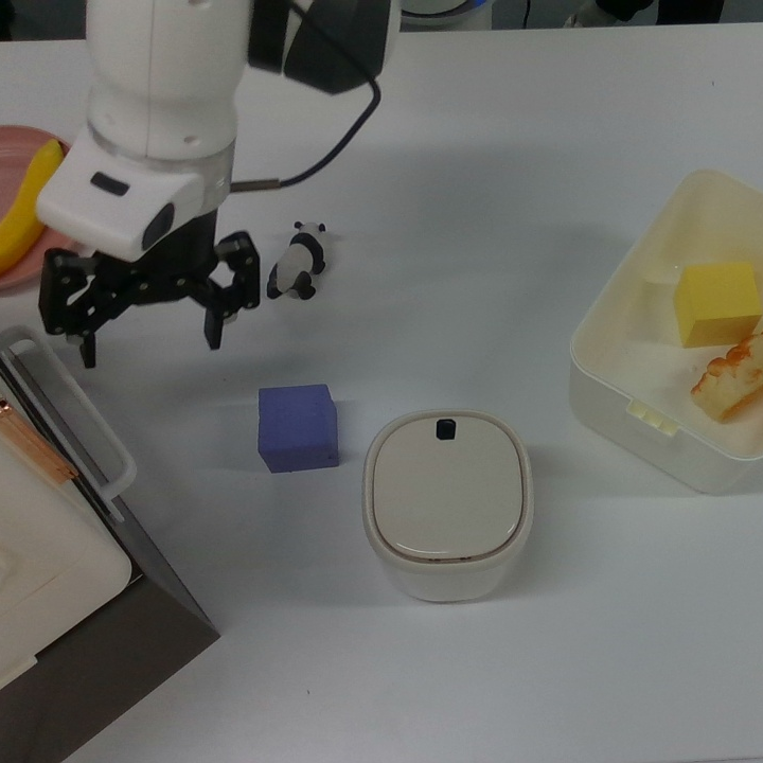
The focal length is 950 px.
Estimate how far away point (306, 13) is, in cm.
57.5
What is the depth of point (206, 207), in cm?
59.9
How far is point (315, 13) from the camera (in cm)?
57.5
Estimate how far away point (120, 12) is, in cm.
48.9
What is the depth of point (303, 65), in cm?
60.0
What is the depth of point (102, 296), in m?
0.67
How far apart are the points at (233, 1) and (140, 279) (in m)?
0.23
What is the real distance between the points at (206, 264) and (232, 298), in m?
0.05
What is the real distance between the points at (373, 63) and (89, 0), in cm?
17.3
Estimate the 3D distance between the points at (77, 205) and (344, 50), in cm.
18.5
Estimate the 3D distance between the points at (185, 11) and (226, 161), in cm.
11.2
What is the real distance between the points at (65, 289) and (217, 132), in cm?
16.7
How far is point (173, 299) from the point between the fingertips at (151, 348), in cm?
6.6
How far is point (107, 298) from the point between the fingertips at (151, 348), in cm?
6.8
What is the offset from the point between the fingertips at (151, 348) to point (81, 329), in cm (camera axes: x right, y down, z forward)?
-2.5, -1.1, -6.5
